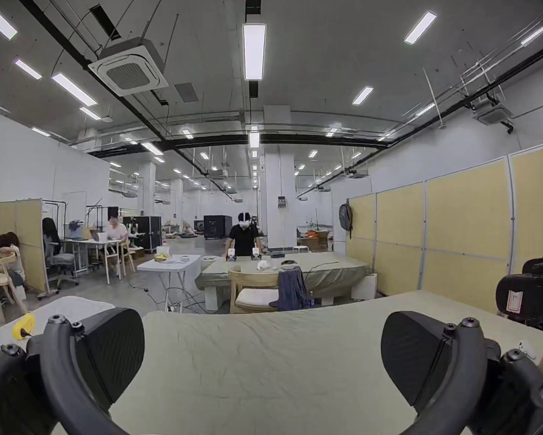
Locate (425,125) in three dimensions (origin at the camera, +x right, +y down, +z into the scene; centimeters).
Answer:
(469.4, -270.9, 485.3)

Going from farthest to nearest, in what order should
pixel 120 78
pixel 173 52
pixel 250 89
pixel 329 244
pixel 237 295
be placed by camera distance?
pixel 329 244 → pixel 250 89 → pixel 173 52 → pixel 120 78 → pixel 237 295

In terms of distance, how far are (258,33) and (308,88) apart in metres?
4.589

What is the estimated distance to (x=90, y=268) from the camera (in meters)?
3.506

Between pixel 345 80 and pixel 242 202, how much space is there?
6.197 metres

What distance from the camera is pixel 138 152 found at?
612.2cm

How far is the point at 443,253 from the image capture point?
1.472m

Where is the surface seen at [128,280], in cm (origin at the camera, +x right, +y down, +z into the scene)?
(-262.3, 120.6, 322.4)

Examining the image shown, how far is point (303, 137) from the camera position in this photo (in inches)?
258.16

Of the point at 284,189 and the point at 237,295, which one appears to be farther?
the point at 284,189

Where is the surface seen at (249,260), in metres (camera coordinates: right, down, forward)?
(-0.325, 0.633, 3.061)

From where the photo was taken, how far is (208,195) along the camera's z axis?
8.952 m

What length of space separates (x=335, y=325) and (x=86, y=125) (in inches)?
409.68

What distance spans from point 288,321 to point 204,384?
63.6 cm

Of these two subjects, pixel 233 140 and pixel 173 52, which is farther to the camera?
pixel 233 140

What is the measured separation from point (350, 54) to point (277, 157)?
4183 mm

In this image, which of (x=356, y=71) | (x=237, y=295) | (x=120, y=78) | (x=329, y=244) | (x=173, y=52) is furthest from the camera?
(x=329, y=244)

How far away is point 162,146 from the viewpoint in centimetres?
611.2

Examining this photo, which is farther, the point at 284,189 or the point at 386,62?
the point at 284,189

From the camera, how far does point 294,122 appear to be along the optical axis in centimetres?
789.7

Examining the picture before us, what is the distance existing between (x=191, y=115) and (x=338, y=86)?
5.507 meters

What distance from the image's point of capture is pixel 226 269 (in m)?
2.469

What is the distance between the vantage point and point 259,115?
7.544 metres
